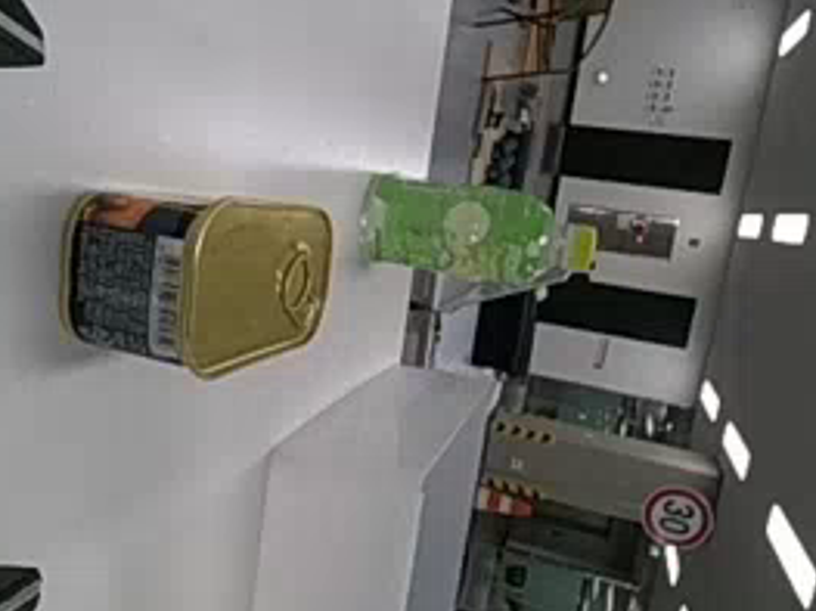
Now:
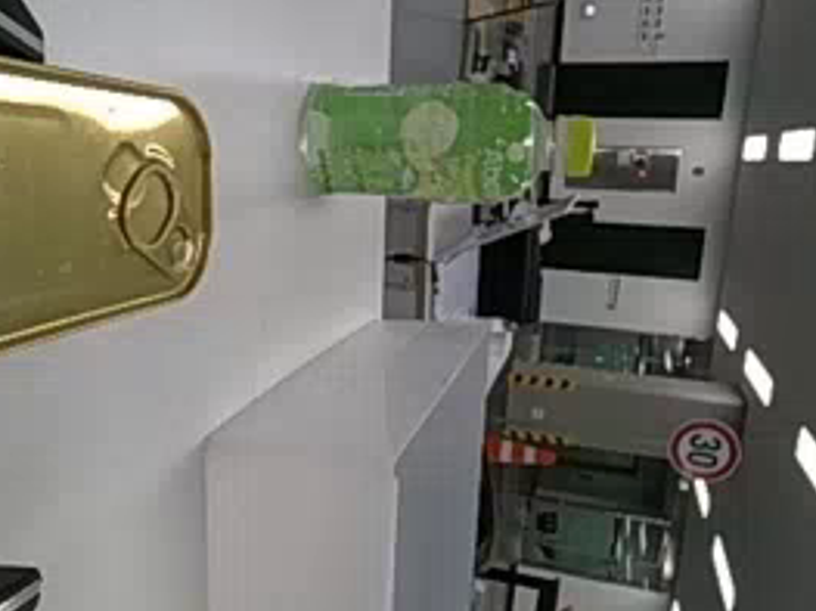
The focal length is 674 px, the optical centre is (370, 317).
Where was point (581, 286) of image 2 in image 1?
[571, 343]
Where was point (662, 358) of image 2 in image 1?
[644, 421]
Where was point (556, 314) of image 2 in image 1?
[544, 368]
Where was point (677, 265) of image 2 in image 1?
[666, 331]
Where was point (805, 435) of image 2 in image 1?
[776, 513]
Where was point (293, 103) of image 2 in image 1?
[358, 188]
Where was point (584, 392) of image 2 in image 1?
[563, 447]
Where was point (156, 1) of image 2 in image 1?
[287, 122]
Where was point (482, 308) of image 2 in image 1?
[477, 357]
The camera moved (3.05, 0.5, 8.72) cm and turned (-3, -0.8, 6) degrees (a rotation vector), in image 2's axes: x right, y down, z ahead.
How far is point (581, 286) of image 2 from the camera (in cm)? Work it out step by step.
Same point in image 1: (571, 343)
Lens distortion: small
Corrected for the turn = (571, 343) rotated by (3, 0.8, -6) degrees = (581, 286)
Parallax in x = 581 - 581 = 0 px, too small to triangulate
Depth by eye ≈ 887.3 cm
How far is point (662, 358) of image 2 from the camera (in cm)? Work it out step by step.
Same point in image 1: (644, 421)
Lens distortion: small
Corrected for the turn = (644, 421) rotated by (3, 0.8, -6) degrees = (661, 356)
Parallax in y = 356 - 358 = -2 px, too small to triangulate
Depth by eye ≈ 863.6 cm
